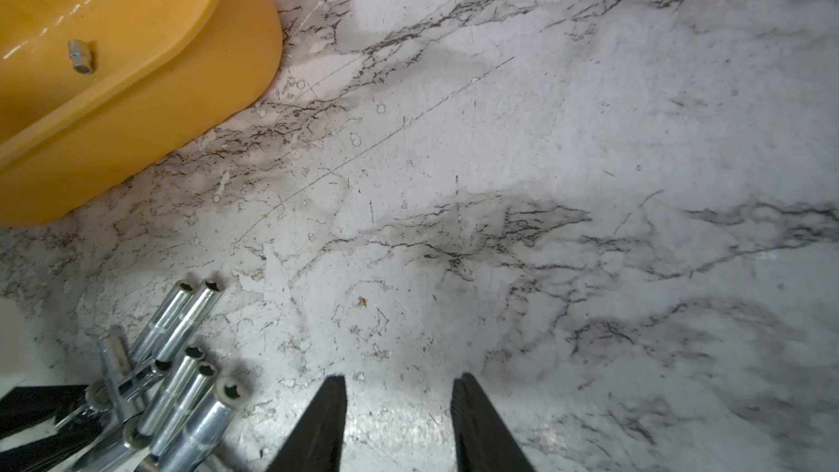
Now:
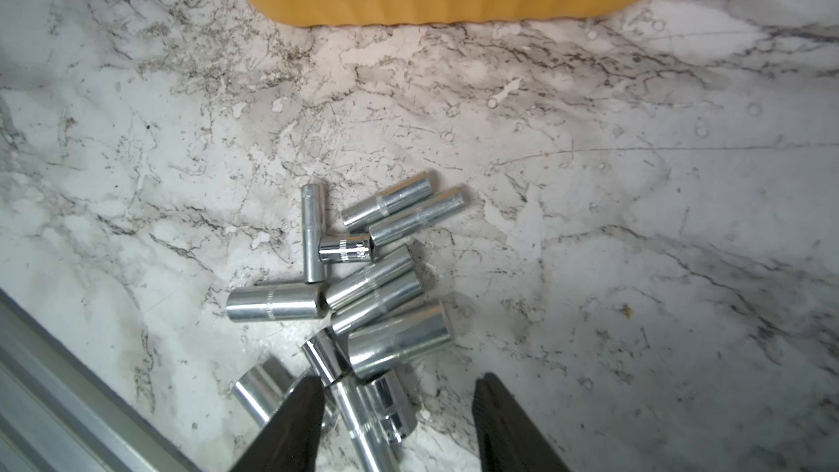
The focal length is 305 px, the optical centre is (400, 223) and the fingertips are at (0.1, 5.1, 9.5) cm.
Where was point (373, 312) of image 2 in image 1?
[180, 418]
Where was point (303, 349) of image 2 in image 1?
out of view
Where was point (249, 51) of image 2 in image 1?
[33, 256]
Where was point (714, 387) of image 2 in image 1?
[441, 324]
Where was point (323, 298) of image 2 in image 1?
[136, 431]
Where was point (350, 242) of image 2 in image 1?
[142, 370]
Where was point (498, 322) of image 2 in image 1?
[282, 366]
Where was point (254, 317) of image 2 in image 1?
out of view
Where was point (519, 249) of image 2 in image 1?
[275, 299]
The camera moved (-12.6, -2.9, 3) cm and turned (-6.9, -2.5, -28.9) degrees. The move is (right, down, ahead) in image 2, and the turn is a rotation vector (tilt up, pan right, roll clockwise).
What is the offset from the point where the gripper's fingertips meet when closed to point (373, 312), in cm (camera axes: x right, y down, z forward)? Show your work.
Same point in image 1: (180, 418)
Lens distortion: small
Without the rotation = (180, 418) rotated by (6.9, 2.5, 28.9) degrees = (156, 252)
Disparity in x = 156 - 373 = -217 px
Pixels from centre = 156 - 400 = -244 px
Depth = (focal length · move right - pixels from centre · move ahead) / disparity = (305 · (-12.6) - (-244) · 3) / (-217) = (-3843 - (-732)) / (-217) = -3111 / (-217) = 14.3 cm
Right of the camera ≈ -1.2 cm
Down from the camera ≈ 3.9 cm
From the fingertips = (right, down, depth) - fingertips = (-1.2, 3.9, 14.3) - (0.1, 5.1, 9.5) = (-1.3, -1.2, 4.8) cm
Would the fingertips close on that exact spot? no
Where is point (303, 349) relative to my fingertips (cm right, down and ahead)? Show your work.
Same point in image 1: out of view, so can't triangulate
Estimated depth ≈ 14.7 cm
Right of the camera ≈ -4.7 cm
Down from the camera ≈ 5.7 cm
From the fingertips = (right, down, depth) - fingertips = (-4.7, 5.7, 14.7) - (0.1, 5.1, 9.5) = (-4.8, 0.6, 5.2) cm
Would the fingertips close on that exact spot? no
